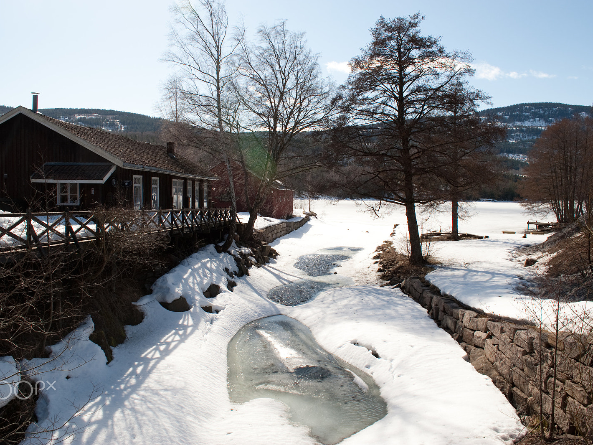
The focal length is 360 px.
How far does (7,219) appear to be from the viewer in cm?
816

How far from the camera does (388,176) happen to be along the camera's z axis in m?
14.9

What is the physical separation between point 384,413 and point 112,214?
7514 millimetres

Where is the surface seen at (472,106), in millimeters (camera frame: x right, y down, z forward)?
(6356, -4186, 13131)

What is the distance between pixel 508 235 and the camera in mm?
23445

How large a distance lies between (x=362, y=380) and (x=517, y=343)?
10.5ft

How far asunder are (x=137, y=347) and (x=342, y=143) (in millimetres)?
10033

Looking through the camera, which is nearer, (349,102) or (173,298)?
(173,298)

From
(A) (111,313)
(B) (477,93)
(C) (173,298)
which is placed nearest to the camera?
(A) (111,313)

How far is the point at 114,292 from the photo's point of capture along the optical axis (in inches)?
373

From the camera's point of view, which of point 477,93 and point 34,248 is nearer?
point 34,248

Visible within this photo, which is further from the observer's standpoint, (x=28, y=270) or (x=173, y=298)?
(x=173, y=298)

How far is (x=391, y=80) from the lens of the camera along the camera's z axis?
1374 centimetres

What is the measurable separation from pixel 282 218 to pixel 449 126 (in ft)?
69.2

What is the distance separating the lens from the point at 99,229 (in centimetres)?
871

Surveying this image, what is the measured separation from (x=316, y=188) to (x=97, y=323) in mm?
9600

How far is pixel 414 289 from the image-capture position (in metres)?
12.1

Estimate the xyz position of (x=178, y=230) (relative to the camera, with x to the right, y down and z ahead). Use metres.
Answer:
(-4.52, 0.28, 13.53)

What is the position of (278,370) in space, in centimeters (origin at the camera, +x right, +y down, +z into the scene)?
(-42, 346, 838)

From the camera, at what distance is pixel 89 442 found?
211 inches

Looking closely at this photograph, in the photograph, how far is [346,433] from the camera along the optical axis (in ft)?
20.5

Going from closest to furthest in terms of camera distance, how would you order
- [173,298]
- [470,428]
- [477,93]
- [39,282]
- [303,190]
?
1. [470,428]
2. [39,282]
3. [173,298]
4. [477,93]
5. [303,190]

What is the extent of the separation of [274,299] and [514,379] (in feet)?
28.1
